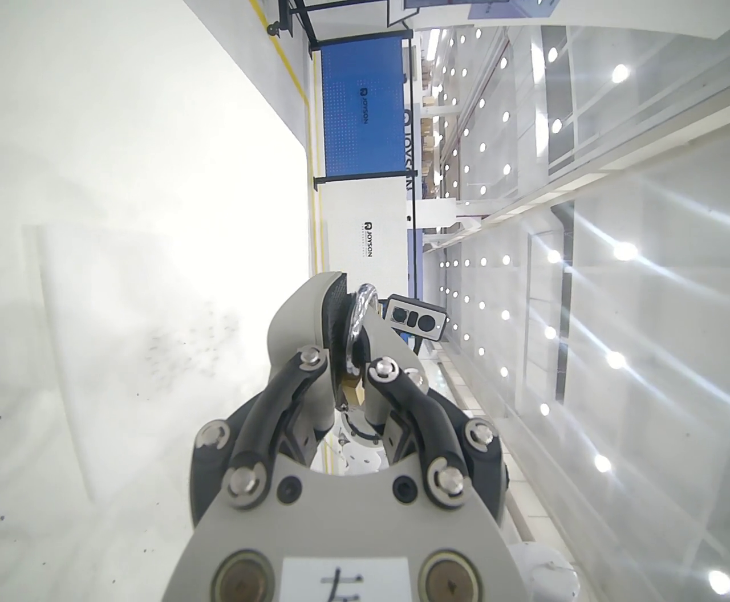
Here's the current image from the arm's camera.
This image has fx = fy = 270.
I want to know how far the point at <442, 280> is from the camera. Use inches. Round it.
330
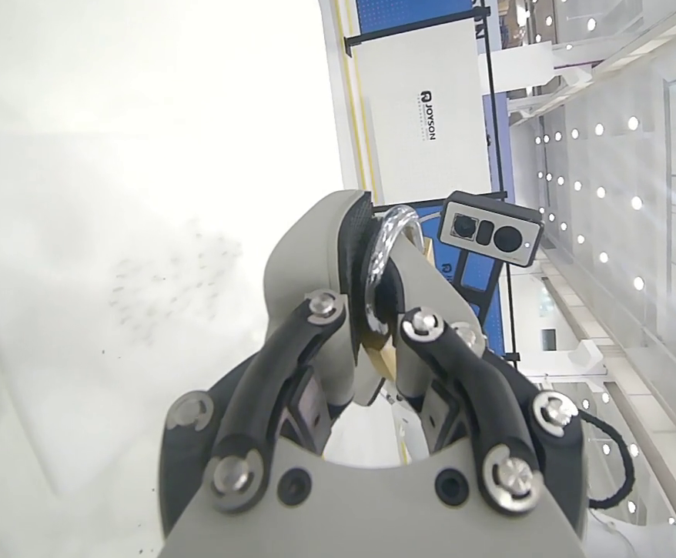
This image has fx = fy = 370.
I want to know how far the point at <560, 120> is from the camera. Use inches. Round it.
270
